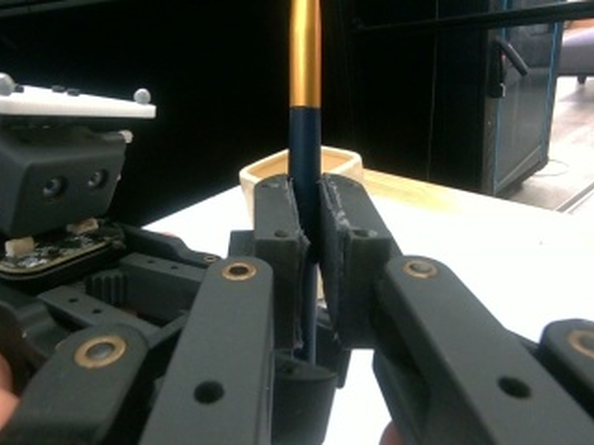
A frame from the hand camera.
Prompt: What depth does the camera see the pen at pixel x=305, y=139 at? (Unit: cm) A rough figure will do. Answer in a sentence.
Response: The picture puts the pen at pixel x=305, y=139 at a depth of 11 cm.

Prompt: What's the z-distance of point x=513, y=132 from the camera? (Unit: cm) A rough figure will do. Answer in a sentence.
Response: Along the camera's viewing axis, point x=513, y=132 is 169 cm out.

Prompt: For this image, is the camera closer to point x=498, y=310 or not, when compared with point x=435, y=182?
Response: yes

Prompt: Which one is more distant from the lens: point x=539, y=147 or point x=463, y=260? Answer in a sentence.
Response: Depth comparison of point x=539, y=147 and point x=463, y=260: the farther is point x=539, y=147.

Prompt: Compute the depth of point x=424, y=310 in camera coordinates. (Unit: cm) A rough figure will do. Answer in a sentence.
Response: Point x=424, y=310 lies at roughly 6 cm from the camera.

